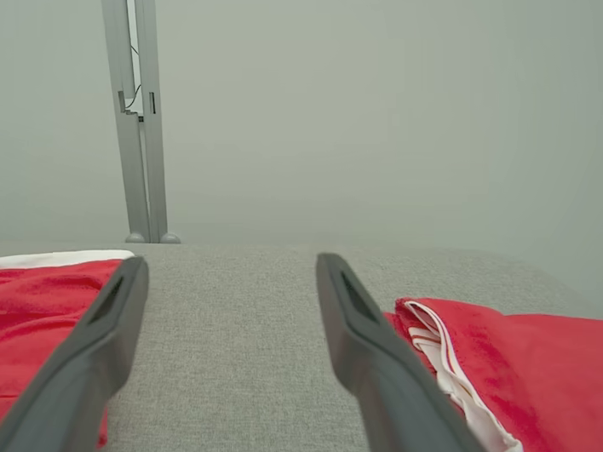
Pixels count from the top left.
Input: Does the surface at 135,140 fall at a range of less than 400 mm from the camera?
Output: No.
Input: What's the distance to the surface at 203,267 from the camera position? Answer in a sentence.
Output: The estimated depth of the surface at 203,267 from the camera is 429 mm.
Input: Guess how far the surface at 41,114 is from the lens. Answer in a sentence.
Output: The picture puts the surface at 41,114 at a depth of 658 mm.
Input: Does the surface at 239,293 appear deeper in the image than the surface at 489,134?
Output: No.
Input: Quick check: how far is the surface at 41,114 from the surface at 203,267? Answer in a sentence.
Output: In the real scene, the surface at 41,114 and the surface at 203,267 are separated by 479 mm, point to point.
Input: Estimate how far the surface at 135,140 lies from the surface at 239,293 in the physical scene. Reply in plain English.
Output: Straight-line distance, the surface at 239,293 to the surface at 135,140: 442 mm.
